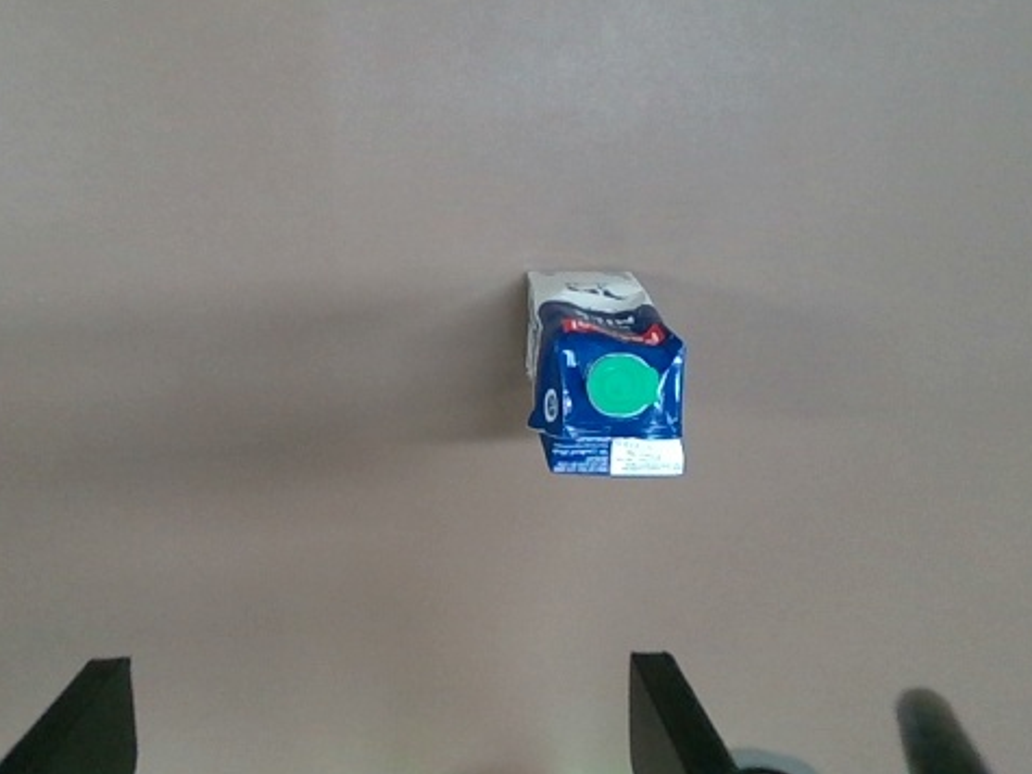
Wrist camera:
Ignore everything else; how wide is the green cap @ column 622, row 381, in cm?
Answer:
3.5 centimeters
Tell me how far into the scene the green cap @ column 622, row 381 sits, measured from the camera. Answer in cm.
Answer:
42.2 centimeters
